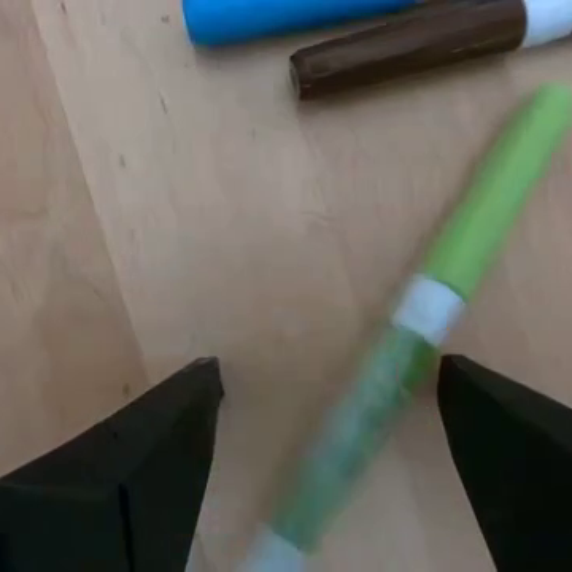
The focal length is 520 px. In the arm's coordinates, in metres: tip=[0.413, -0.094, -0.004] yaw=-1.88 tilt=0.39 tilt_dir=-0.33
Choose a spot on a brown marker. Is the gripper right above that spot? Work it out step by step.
Brown marker: pixel (453, 30)
Going straight down, the gripper lands at: (323, 375)
Gap right in the image ≈ 0.021 m
Gap up in the image ≈ 0.065 m
Image right, in the arm's axes = (cos(yaw), sin(yaw)) = (cos(-1.88), sin(-1.88)) = (-0.304, -0.953)
Image up, in the arm's axes = (-sin(yaw), cos(yaw)) = (0.953, -0.304)
Move = gap right × image right + gap up × image up = 0.021 × (-0.304, -0.953) + 0.065 × (0.953, -0.304) = (0.056, -0.040) m
Goal = tip + move = (0.413, -0.094) + (0.056, -0.040) = (0.469, -0.134) m
Length of the move = √(0.056² + (-0.040)²) = 0.069 m
Lined up (within 0.02 m)? 0.069 ≥ 0.02, so no
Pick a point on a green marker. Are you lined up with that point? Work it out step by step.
Green marker: pixel (396, 366)
Going straight down, the gripper lands at: (323, 375)
Gap right in the image ≈ 0.013 m
Gap up in the image ≈ 0.003 m
Image right, in the arm's axes = (cos(yaw), sin(yaw)) = (cos(-1.88), sin(-1.88)) = (-0.304, -0.953)
Image up, in the arm's axes = (-sin(yaw), cos(yaw)) = (0.953, -0.304)
Move = gap right × image right + gap up × image up = 0.013 × (-0.304, -0.953) + 0.003 × (0.953, -0.304) = (-0.001, -0.013) m
Goal = tip + move = (0.413, -0.094) + (-0.001, -0.013) = (0.412, -0.107) m
Length of the move = √((-0.001)² + (-0.013)²) = 0.013 m
Lined up (within 0.02 m)? 0.013 < 0.02, so yes
